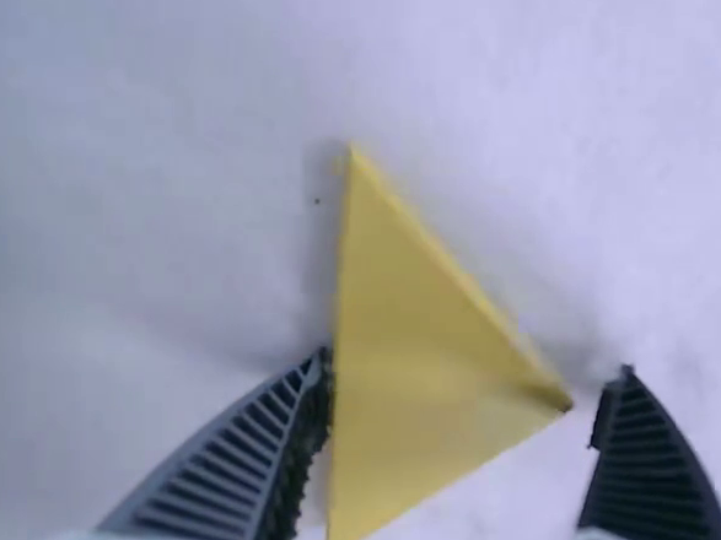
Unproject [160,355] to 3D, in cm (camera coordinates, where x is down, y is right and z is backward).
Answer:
(1.8, -4.3, -12.0)

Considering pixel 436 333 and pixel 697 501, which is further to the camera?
pixel 436 333

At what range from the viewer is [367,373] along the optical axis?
0.119 m

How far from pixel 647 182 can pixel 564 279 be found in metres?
0.024

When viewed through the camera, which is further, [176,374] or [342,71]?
[176,374]

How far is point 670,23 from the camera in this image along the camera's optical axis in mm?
93

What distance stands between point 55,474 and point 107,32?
10.3 cm

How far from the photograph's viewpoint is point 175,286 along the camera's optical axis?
11.4 cm

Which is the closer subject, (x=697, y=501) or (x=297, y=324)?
(x=697, y=501)

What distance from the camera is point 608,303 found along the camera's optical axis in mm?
114

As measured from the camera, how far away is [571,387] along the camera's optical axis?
0.403 ft

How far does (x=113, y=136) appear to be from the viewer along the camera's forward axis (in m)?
0.103

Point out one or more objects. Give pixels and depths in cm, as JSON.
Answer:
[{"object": "yellow triangle", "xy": [423, 372], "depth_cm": 11.8}]

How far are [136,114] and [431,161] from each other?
5.4 centimetres

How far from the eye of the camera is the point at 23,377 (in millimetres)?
123

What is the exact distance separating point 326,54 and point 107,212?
0.170 ft

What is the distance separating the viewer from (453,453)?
0.410 feet

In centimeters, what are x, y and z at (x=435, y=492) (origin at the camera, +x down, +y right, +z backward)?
(5.2, 1.7, -12.9)
